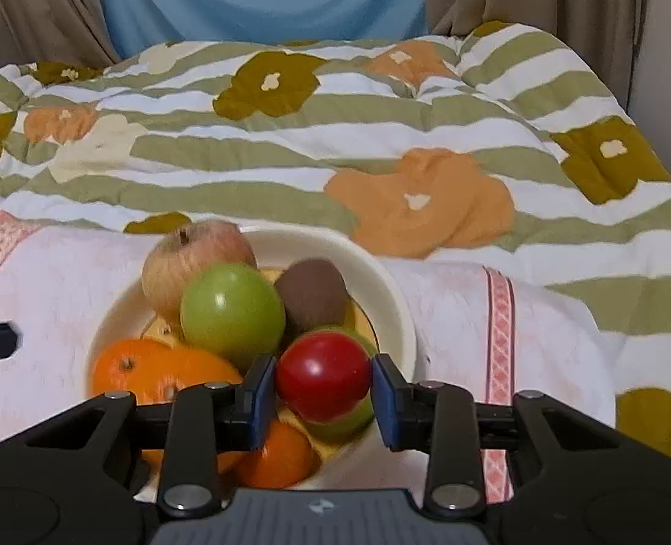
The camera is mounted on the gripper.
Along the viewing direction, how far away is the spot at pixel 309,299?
The camera sees the spot at pixel 309,299 at a depth of 25.5 cm.
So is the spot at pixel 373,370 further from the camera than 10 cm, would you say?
Yes
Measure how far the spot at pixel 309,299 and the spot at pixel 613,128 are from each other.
From the spot at pixel 309,299 to the spot at pixel 613,128 it is 73.1 cm.
